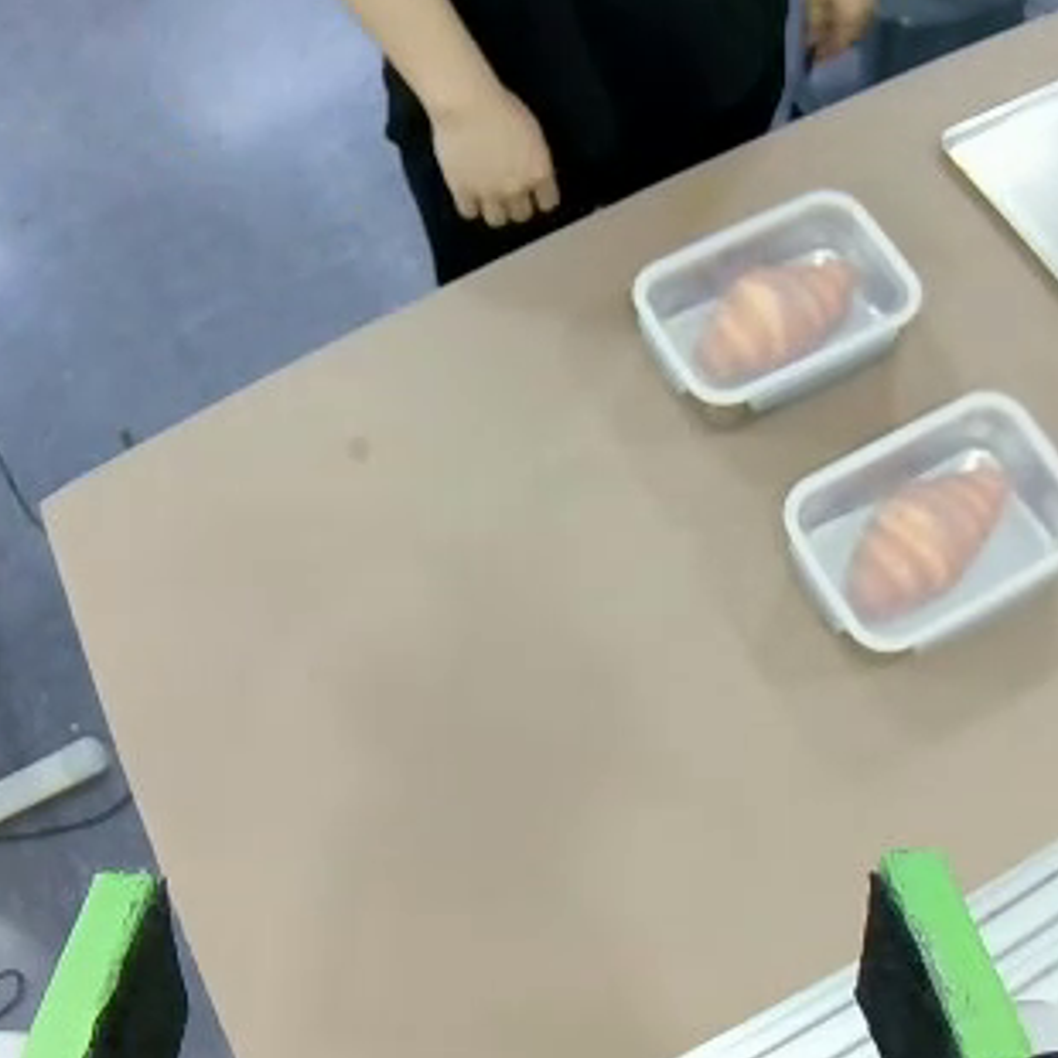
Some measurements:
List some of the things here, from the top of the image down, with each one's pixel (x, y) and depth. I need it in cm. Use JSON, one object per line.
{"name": "clear plastic container", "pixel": [677, 295], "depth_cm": 91.3}
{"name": "croissant", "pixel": [766, 319], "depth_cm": 88.0}
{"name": "croissant", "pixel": [919, 544], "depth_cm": 79.3}

